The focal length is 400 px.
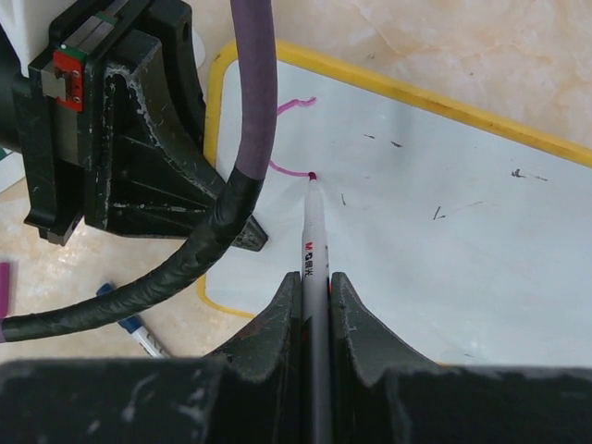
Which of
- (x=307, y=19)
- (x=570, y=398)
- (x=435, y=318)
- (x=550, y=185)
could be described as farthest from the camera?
(x=307, y=19)

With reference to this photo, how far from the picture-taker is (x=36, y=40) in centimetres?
12.5

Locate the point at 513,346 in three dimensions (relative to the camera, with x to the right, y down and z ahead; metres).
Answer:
(0.155, 0.089, 0.270)

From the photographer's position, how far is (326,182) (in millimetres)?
190

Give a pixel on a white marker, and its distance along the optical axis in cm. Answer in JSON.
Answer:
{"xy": [312, 231], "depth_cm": 15.6}

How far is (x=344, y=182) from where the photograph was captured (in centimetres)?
18.8

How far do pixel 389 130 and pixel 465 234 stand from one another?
0.074 meters

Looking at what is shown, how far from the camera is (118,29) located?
0.139m

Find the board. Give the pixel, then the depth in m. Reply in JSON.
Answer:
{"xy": [494, 240], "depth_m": 0.196}

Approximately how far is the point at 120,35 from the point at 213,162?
0.065 meters

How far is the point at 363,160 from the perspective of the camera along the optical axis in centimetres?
17.6

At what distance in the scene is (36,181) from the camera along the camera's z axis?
6.47 inches

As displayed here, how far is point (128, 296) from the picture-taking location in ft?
0.384

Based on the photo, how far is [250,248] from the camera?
8.98 inches

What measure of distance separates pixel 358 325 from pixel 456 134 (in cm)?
10.2

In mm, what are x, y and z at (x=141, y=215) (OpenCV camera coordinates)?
(-75, -3, 203)

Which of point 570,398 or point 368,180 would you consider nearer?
point 570,398

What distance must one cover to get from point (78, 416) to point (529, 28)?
1.341 ft

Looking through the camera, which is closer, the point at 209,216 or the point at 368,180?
the point at 209,216
